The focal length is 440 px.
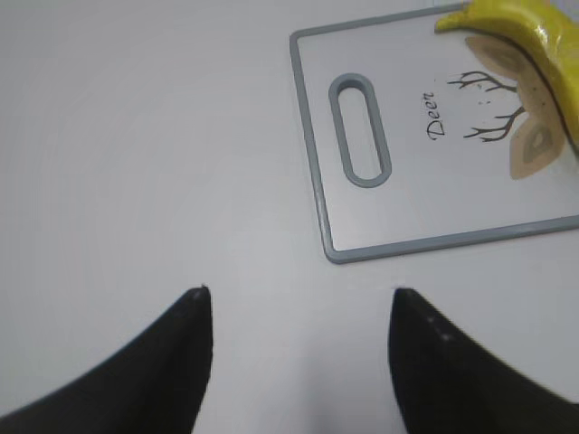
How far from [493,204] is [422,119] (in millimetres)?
91

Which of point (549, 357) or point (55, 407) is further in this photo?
point (549, 357)

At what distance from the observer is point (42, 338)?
0.349m

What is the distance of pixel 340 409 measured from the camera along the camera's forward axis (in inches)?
12.29

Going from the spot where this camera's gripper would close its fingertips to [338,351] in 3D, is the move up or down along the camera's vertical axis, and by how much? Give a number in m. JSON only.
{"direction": "down", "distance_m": 0.075}

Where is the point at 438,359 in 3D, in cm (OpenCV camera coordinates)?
(2.8, 2.9, 8.5)

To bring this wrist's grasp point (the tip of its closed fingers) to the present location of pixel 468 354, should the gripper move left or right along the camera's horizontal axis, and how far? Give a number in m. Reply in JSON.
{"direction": "right", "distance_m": 0.031}

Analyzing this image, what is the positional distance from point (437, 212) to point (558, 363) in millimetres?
131

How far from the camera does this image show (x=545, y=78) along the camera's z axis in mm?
382

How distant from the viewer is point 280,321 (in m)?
0.337

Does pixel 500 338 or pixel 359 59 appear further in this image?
pixel 359 59

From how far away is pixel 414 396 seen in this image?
99 millimetres

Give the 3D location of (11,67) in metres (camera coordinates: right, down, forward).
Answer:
(-0.281, -0.137, 0.448)

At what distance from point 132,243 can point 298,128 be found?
17.2cm

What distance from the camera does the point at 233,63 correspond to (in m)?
0.424

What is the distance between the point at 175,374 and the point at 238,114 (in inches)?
13.23

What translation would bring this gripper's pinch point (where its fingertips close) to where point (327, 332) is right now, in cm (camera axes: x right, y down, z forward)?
(2.5, 6.3, 21.1)

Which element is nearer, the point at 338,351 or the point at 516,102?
the point at 338,351

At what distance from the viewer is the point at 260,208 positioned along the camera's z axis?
0.371 m

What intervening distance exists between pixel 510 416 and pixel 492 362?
1.9cm

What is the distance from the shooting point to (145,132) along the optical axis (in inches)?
16.02

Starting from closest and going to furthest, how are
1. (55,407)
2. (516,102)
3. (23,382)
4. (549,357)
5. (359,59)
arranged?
(55,407)
(549,357)
(23,382)
(516,102)
(359,59)

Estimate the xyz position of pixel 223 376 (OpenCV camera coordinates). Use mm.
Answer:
(-50, 126, 327)

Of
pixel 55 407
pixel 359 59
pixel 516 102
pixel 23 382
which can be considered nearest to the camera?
pixel 55 407

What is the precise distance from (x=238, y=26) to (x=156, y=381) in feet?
1.362

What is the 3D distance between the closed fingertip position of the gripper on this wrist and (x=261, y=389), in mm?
227

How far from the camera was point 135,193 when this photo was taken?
386 millimetres
